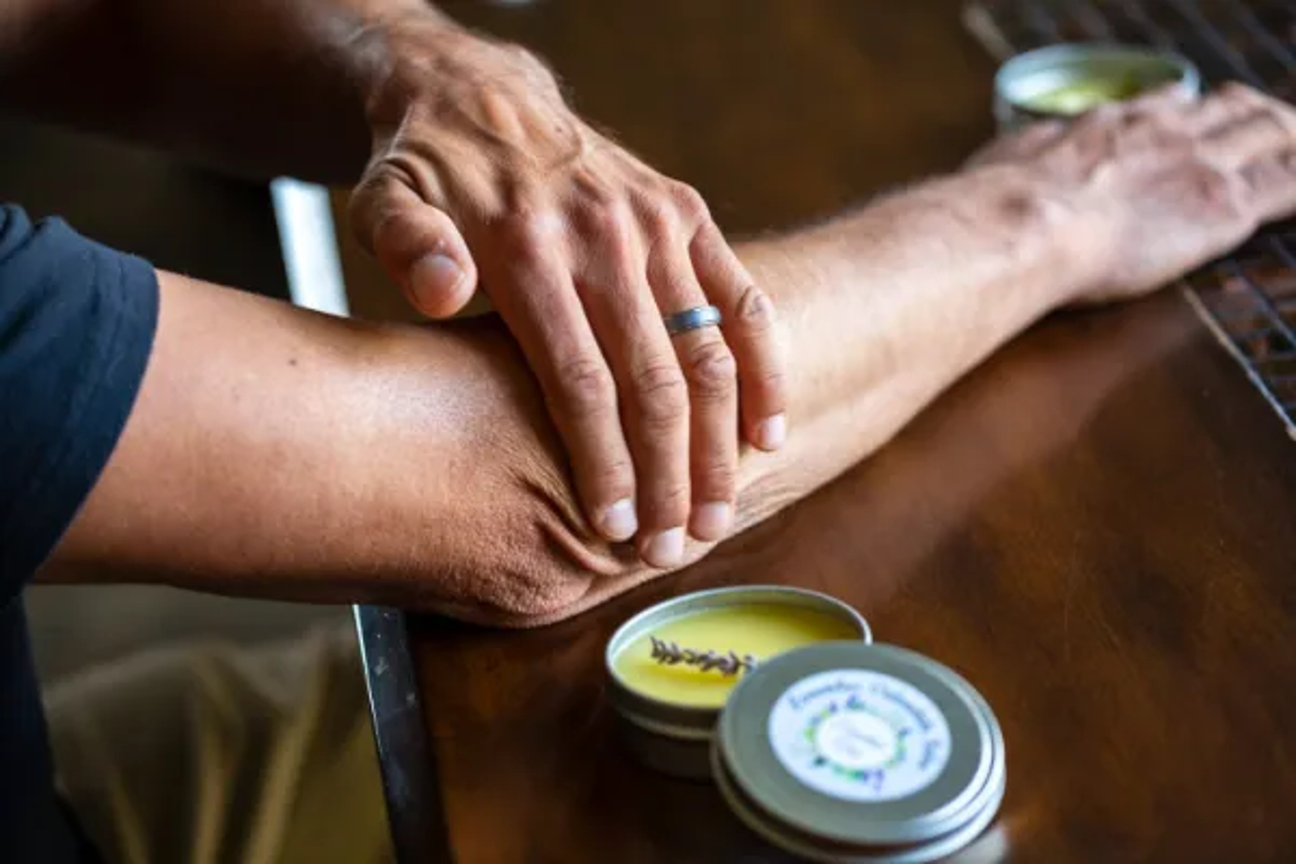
Operator: Work out how far the spot at pixel column 705, row 253 is from the camera's viewpoint.
Robot: Estimated at 630 mm.
Operator: The lavender sprig in salve @ column 700, row 657 and the spot at pixel column 1171, row 102: which of them is farther from the lens?
Robot: That would be the spot at pixel column 1171, row 102.
Operator: How much farther than the round tin lid @ column 860, row 750 is the spot at pixel column 1212, row 171 from the camera?
Robot: 236 mm.
Operator: please estimate depth for the open tin of salve @ column 707, row 662
Robot: Somewhere near 593 mm.
Operator: So is the metal tin @ column 681, row 722 further from the camera than 1000 mm, would you say?
Robot: No
Operator: Checking: how far is the round tin lid @ column 860, row 750 from the open tin of salve @ column 707, row 662?
Robot: About 57 mm.
Operator: depth of the spot at pixel column 398, row 182
Robot: Depth: 637 mm.
Operator: What's the as-the-crow-flies distance from the lavender sprig in salve @ column 700, row 657 to the metal tin @ column 681, row 722?
Robot: Approximately 27 mm.
